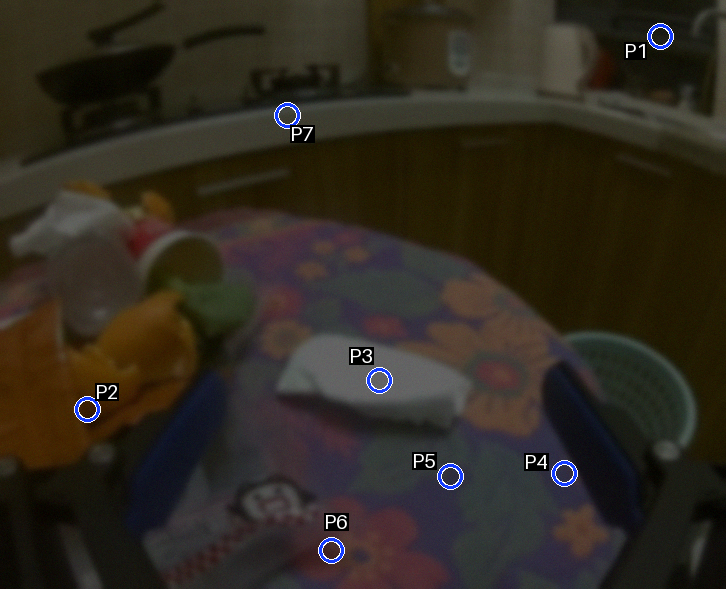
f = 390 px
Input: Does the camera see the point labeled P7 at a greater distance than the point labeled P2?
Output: yes
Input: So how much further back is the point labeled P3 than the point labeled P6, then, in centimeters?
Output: 6.4
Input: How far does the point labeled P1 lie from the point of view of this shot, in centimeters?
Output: 84.2
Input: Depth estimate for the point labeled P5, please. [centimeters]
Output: 18.1
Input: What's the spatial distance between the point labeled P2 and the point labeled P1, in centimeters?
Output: 164.5
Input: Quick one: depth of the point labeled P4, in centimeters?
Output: 17.2
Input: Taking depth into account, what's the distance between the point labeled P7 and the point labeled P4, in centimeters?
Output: 53.8
